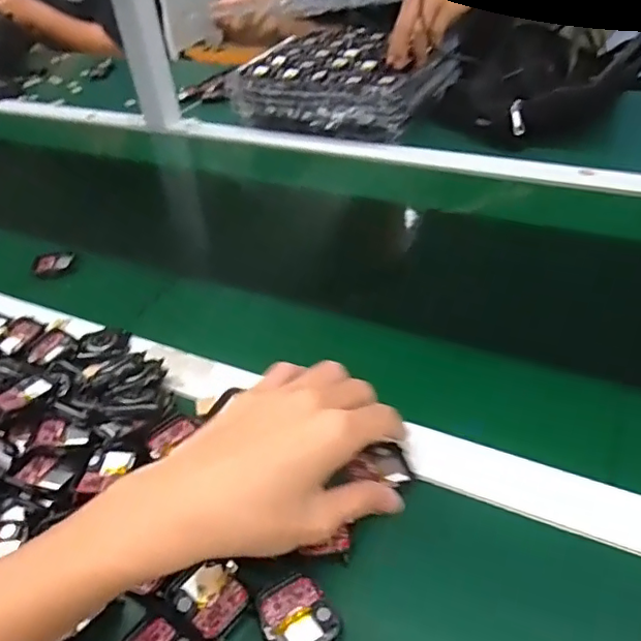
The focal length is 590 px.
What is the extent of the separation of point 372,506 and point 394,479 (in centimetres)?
3.4

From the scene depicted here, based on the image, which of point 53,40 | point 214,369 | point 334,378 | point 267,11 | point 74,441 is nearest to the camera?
point 334,378

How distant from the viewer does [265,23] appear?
105.8 centimetres

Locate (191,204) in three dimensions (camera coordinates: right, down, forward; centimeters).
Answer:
(-21.4, -19.3, 97.8)

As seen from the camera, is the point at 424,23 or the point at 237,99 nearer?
the point at 424,23

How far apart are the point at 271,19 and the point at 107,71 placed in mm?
355

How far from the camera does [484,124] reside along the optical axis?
2.534ft

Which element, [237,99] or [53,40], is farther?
[53,40]

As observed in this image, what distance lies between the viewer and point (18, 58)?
1.237 metres

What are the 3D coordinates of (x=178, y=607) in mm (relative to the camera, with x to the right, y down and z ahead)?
(-79, 160, 329)

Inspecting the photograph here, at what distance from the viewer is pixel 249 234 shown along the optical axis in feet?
3.231

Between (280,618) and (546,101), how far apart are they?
0.672 metres

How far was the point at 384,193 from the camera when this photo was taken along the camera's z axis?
88.7 centimetres

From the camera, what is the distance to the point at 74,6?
1496 mm

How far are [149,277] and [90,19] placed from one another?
122.4cm

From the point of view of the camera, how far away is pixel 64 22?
1.456 metres

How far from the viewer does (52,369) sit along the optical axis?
1.556 feet

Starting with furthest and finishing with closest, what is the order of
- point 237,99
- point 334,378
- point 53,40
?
1. point 53,40
2. point 237,99
3. point 334,378

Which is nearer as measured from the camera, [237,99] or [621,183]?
[621,183]

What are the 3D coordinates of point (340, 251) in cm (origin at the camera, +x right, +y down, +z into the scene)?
(3.2, -11.0, 94.4)

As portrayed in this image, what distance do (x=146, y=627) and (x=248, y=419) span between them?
128 millimetres

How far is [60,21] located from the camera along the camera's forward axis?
4.759 feet

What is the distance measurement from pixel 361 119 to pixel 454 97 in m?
0.167
